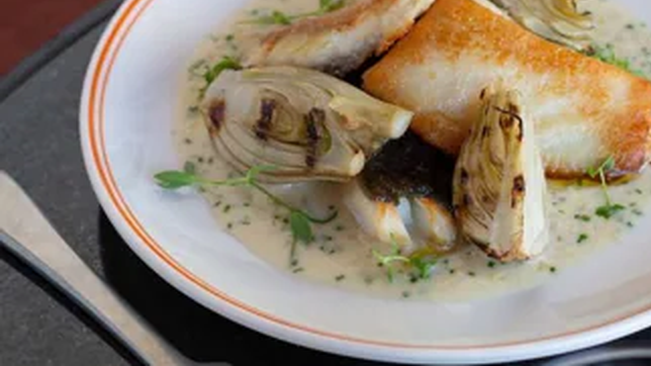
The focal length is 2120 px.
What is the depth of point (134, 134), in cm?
75.1
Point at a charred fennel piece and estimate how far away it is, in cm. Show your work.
Position in the image: (296, 124)
Edges: (203, 114), (401, 134)
Size in pixels = sqrt((401 - 203)^2 + (134 - 114)^2) = 199 px
Physical size: about 6.8 cm
Distance = focal length * physical size / size in pixels = 2120 * 6.8 / 199 = 72.4 cm
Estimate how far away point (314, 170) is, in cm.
71.5
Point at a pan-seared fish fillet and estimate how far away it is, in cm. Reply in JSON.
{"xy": [524, 65], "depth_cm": 75.2}
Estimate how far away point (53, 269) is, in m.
0.71
